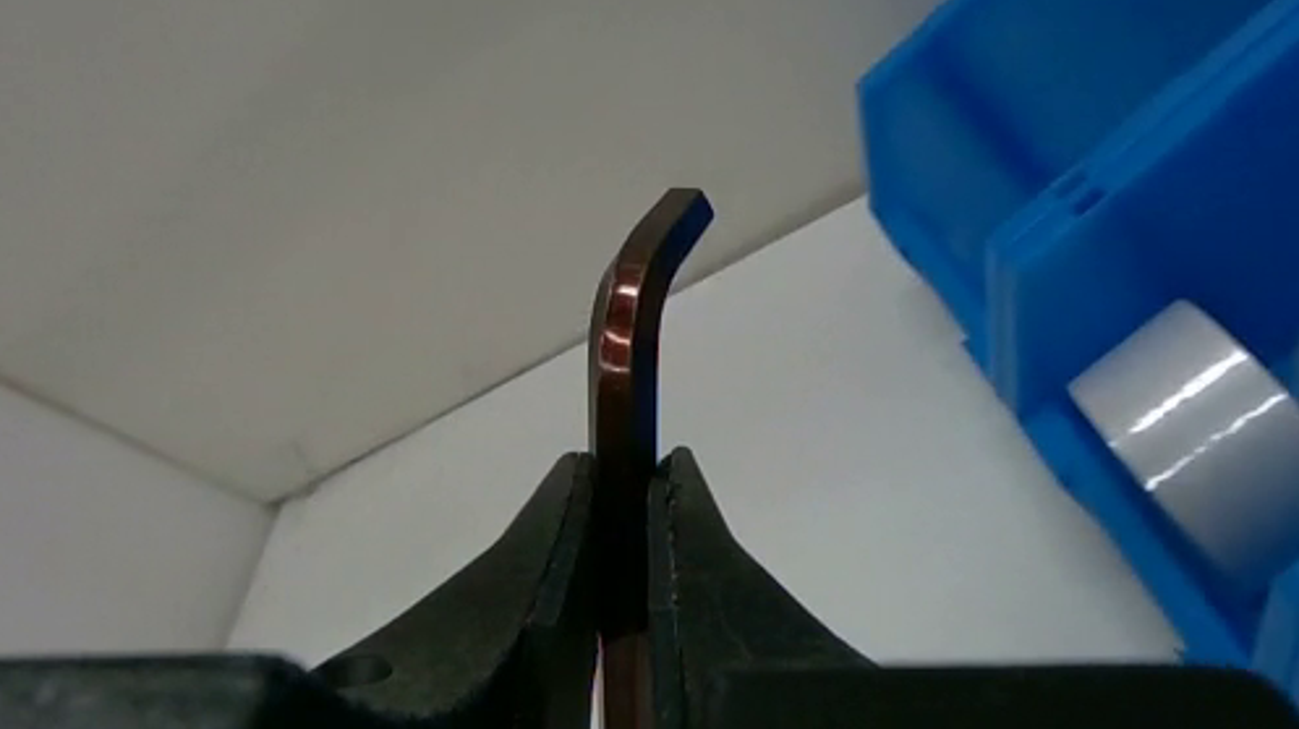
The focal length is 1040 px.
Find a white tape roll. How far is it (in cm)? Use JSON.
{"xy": [1193, 414], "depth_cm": 29.1}
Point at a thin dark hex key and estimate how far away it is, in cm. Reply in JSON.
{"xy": [657, 244], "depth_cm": 13.8}
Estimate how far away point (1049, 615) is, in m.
0.383
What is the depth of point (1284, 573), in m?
0.227
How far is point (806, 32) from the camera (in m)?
0.545
